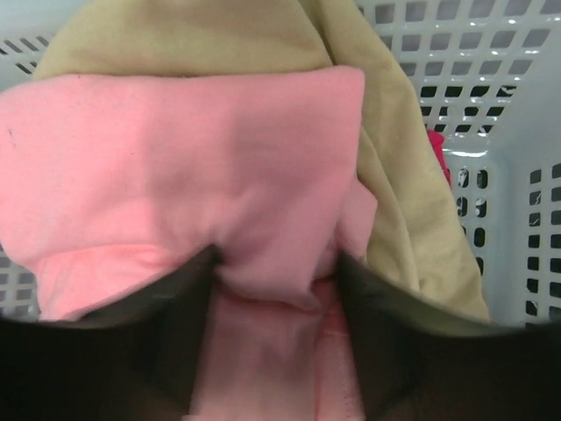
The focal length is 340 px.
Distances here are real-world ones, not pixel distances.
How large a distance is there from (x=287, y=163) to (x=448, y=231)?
8.5cm

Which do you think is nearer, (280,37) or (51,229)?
(280,37)

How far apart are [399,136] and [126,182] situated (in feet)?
0.371

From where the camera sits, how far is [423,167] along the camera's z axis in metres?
0.149

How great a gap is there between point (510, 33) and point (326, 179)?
0.085 metres

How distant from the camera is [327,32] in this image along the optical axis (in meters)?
0.119

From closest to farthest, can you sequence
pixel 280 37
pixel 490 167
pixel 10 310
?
pixel 280 37 < pixel 490 167 < pixel 10 310

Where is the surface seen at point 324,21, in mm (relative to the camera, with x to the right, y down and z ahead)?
(15, -66, 116)

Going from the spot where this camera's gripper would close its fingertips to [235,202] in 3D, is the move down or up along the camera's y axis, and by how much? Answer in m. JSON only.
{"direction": "up", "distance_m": 0.024}

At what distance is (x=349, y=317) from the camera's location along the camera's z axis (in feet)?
0.398

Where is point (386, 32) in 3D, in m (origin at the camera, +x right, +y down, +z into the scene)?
(0.040, -0.069, 0.129)

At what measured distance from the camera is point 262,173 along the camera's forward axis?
123 millimetres

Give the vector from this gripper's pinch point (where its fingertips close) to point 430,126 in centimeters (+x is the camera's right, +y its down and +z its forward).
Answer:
(7.8, -6.4, 2.4)

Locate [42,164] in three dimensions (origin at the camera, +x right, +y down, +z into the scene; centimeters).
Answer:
(-10.0, -2.0, 14.1)

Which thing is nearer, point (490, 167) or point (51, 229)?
point (51, 229)

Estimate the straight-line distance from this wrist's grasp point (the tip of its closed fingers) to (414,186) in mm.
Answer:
68

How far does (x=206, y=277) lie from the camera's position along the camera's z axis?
0.119 metres

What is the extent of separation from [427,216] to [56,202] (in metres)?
0.159

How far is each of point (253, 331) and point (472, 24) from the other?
0.447ft

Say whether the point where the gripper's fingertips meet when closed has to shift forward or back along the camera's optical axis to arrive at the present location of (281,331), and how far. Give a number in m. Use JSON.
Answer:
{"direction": "back", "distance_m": 0.025}

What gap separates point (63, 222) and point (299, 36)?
0.389 feet

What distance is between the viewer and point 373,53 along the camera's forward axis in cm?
12.6

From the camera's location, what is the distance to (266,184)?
12.3 cm

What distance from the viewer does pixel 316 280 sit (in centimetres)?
12.6

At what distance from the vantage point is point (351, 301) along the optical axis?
0.118 metres

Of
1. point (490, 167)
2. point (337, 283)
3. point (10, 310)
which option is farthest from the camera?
point (10, 310)
